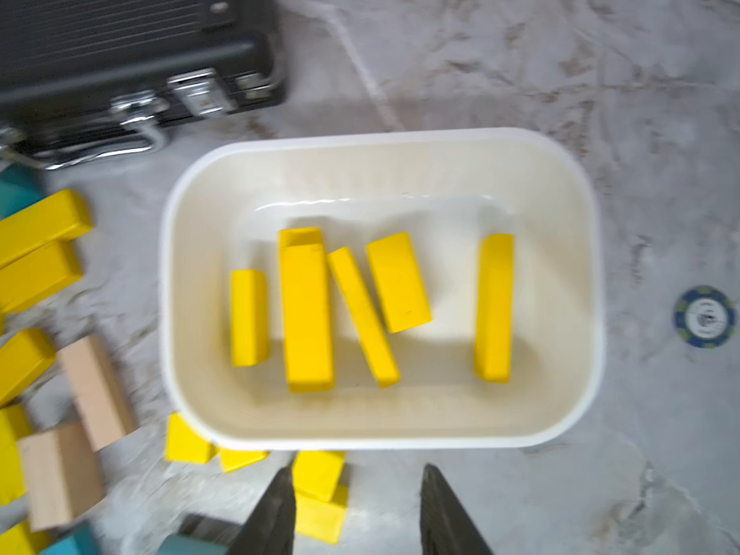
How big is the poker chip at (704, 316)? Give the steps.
Real size: about 4.2 cm
Opposite edges: (672, 316), (735, 316)
Size in the image = 735 - 672 = 63 px
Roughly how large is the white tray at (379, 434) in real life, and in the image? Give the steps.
Real size: about 24.3 cm
Opposite edges: (159, 302), (601, 283)
Size in the image = sqrt((601 - 159)^2 + (302 - 283)^2) = 442 px
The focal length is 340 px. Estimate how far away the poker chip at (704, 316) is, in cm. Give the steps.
Depth = focal length * real size / size in the image = 340 * 4.2 / 63 = 22.7 cm
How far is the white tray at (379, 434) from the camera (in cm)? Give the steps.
Depth = focal length * real size / size in the image = 340 * 24.3 / 442 = 18.7 cm
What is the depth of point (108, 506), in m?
0.257
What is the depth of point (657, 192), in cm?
24.2
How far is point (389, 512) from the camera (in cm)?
24.6
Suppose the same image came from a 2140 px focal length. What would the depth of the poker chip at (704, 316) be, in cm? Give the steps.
Depth = focal length * real size / size in the image = 2140 * 4.2 / 63 = 142.7 cm
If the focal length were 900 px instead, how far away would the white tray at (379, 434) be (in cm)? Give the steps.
Depth = focal length * real size / size in the image = 900 * 24.3 / 442 = 49.5 cm
